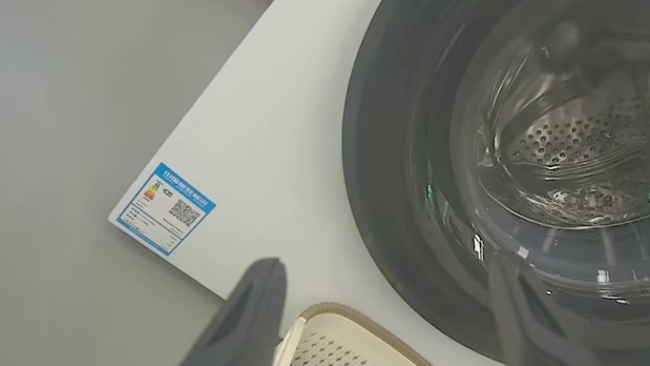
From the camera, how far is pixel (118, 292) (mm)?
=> 592 mm
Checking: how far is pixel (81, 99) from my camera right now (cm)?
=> 73.4 cm
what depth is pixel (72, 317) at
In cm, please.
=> 54.5 cm
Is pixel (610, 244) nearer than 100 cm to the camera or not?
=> Yes
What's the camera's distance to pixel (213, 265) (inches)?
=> 24.1 in
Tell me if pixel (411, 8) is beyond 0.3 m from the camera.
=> Yes
